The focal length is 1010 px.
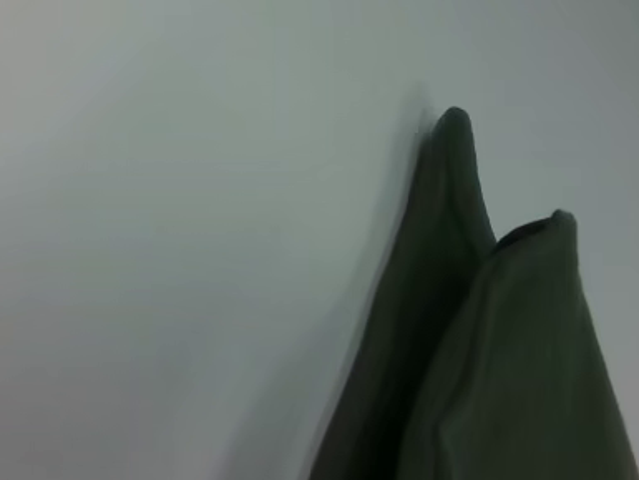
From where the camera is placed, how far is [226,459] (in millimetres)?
186

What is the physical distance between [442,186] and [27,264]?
0.159 meters

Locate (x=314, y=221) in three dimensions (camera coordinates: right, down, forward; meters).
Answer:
(-0.001, -0.004, 0.233)

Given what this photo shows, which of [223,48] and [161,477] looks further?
[223,48]

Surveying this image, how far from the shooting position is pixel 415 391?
24.4cm

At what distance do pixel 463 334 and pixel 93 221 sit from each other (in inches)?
4.72

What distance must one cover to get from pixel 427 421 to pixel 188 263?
0.079 meters

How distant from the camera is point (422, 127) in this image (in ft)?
1.005

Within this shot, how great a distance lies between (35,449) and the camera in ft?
0.474

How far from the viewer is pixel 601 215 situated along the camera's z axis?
0.481 m

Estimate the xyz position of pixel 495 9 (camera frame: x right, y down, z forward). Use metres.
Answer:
(0.068, -0.089, 0.396)

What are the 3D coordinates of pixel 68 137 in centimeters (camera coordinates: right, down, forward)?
(-4.1, -1.7, 16.2)

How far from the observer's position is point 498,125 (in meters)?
0.370

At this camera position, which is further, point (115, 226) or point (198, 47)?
point (198, 47)

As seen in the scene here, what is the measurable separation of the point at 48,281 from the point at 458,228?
160 millimetres

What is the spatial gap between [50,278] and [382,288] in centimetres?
11.9

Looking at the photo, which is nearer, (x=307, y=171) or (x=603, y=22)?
(x=307, y=171)

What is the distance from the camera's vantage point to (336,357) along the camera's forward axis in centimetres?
23.1

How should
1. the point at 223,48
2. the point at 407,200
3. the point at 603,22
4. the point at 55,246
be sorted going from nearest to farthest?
the point at 55,246
the point at 223,48
the point at 407,200
the point at 603,22

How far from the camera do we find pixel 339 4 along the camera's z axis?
268mm

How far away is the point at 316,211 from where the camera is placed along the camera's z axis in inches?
9.26

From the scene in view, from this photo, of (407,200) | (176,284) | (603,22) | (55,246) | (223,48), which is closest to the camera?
(55,246)

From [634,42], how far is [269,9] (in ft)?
1.533
